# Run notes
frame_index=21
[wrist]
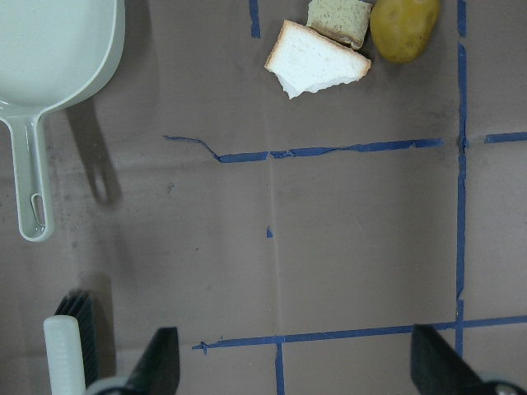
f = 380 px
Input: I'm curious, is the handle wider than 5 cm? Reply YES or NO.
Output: NO
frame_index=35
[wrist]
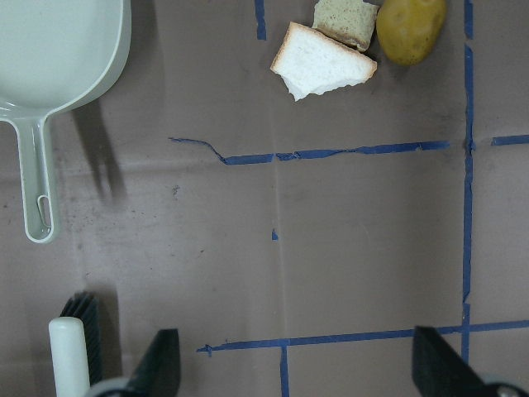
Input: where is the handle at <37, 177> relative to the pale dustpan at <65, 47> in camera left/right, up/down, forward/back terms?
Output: 0.2 cm left / 15.1 cm down / 4.9 cm back
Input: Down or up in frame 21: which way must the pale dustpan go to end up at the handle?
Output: Down
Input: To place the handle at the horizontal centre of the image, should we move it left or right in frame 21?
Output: Right
